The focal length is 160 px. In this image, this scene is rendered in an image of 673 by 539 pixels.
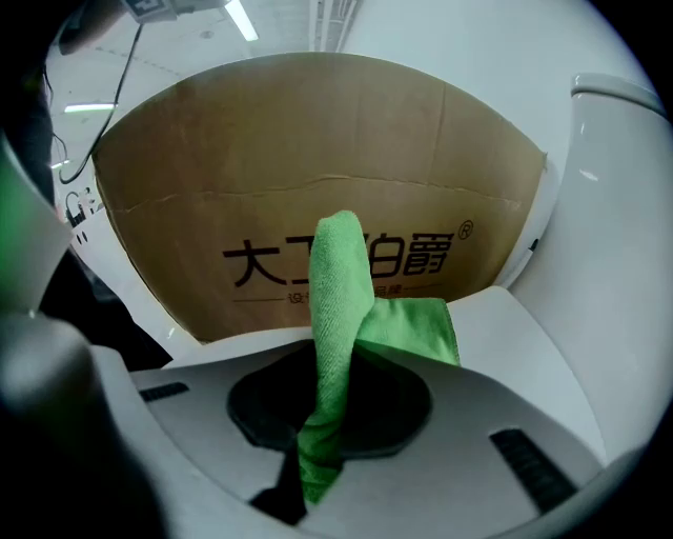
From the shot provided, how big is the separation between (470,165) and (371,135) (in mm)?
141

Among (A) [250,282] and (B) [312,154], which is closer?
(B) [312,154]

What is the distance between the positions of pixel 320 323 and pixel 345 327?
1.5 cm

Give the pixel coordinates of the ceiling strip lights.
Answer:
[240,20]

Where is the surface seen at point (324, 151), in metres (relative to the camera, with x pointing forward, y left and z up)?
(0.136, 0.011, 0.113)

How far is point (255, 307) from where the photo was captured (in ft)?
0.799

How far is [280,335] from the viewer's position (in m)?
0.123

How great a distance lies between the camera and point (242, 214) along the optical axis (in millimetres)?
161

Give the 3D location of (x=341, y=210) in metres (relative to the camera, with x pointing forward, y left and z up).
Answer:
(0.174, -0.006, 0.063)

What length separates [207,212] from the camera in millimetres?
151

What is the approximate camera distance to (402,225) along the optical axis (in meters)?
0.194

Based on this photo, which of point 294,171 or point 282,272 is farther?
point 282,272

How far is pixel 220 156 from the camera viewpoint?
4.73 inches

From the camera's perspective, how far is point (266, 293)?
0.752ft

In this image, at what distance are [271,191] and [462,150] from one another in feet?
0.760

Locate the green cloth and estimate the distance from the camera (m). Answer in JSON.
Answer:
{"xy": [342, 296], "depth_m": 0.095}

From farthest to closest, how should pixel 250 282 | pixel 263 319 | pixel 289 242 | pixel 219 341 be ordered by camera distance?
pixel 263 319
pixel 250 282
pixel 289 242
pixel 219 341

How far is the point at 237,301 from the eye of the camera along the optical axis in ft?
0.761

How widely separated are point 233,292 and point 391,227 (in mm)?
250

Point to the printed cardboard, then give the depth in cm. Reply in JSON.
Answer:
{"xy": [317, 180], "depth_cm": 15.3}
